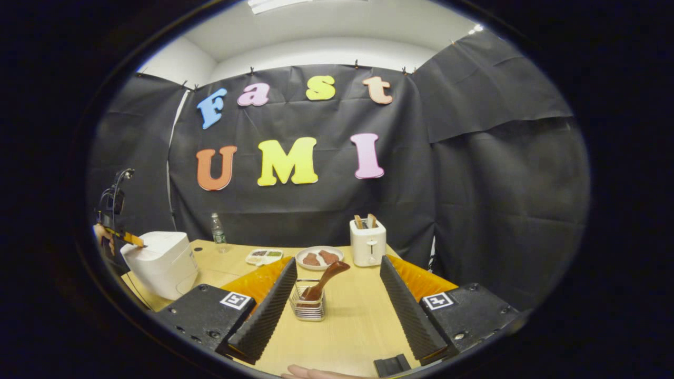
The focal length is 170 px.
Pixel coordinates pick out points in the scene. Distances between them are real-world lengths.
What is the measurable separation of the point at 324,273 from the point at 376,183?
716 millimetres

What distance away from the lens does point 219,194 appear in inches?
32.90

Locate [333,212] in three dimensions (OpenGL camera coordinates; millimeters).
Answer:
(-26, -128, -912)

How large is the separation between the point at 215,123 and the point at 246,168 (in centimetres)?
46.4

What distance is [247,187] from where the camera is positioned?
87.8cm

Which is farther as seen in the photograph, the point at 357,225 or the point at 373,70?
the point at 373,70

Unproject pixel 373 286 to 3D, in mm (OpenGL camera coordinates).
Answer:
(110, -333, -445)

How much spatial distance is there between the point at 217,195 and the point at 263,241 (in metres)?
0.423

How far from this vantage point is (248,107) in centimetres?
88.8

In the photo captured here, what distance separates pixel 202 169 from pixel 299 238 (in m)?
0.789

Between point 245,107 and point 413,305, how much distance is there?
1.281 m

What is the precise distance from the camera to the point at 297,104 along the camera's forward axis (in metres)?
0.935

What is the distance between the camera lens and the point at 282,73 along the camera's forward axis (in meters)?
0.920

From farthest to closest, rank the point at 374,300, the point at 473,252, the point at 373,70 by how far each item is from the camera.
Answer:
1. the point at 373,70
2. the point at 473,252
3. the point at 374,300

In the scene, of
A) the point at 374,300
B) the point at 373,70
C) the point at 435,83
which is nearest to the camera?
the point at 374,300

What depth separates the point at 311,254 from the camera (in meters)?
0.691

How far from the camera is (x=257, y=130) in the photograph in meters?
0.900

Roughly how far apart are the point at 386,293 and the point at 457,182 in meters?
0.723

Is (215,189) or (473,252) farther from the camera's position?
(215,189)

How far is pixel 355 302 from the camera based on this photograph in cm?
36.8

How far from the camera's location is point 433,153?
0.915 m

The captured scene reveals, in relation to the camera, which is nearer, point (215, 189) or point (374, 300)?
point (374, 300)

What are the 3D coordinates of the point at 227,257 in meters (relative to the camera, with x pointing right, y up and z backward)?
(-0.521, -0.348, -0.610)
